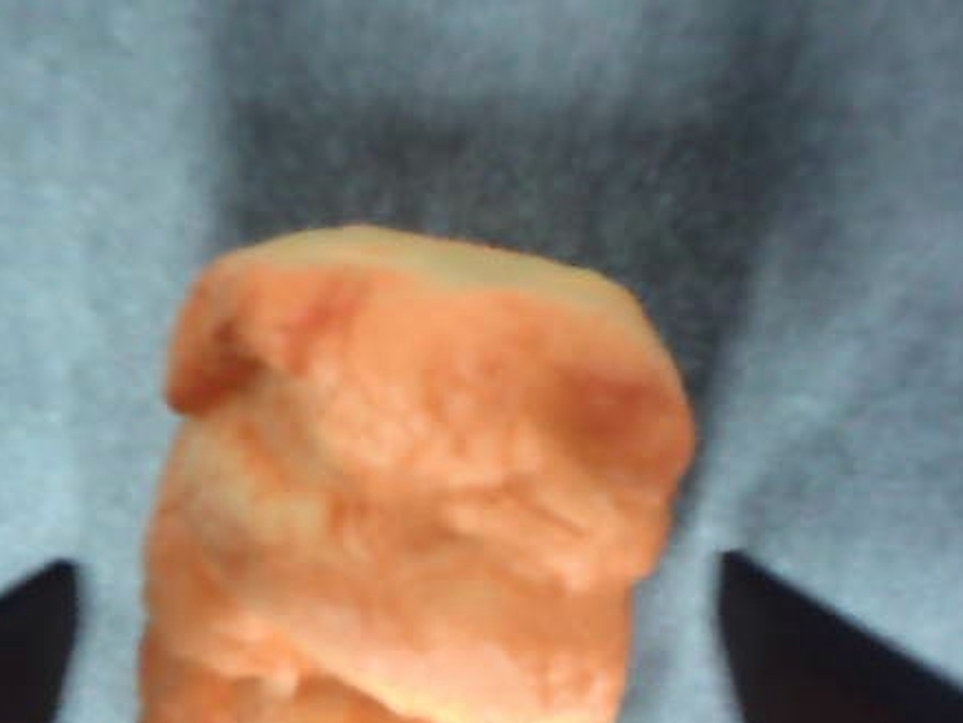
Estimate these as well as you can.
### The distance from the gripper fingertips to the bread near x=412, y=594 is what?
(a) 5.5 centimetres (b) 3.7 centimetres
b

